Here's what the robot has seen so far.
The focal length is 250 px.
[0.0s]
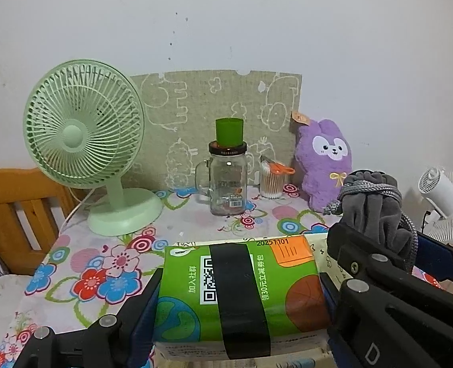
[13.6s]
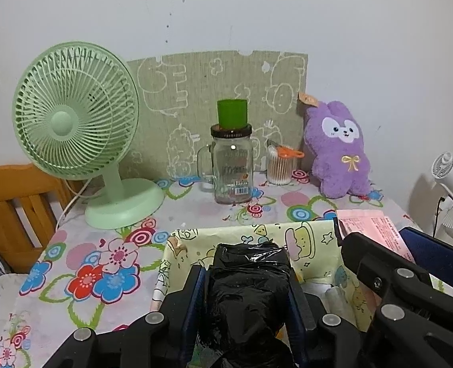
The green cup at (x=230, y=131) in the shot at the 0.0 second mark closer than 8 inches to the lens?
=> no
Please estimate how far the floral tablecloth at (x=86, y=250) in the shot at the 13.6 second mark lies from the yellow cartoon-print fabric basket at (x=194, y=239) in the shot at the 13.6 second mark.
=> around 10 inches
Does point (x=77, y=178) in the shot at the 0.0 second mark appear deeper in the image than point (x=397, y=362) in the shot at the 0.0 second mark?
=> yes
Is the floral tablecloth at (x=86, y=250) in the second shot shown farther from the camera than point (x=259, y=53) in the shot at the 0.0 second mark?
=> no
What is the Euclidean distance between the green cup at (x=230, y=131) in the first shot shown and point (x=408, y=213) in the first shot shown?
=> around 30 inches
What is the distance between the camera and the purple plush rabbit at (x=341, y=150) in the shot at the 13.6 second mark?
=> around 17 inches
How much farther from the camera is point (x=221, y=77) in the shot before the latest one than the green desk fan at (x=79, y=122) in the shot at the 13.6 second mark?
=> 9 inches
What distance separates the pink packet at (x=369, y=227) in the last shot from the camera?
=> around 5 inches
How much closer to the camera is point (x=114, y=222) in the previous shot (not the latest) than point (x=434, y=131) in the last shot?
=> 5 inches
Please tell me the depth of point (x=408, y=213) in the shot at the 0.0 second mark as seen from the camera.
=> around 29 inches
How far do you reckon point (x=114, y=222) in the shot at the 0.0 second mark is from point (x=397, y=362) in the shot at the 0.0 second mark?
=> around 19 inches
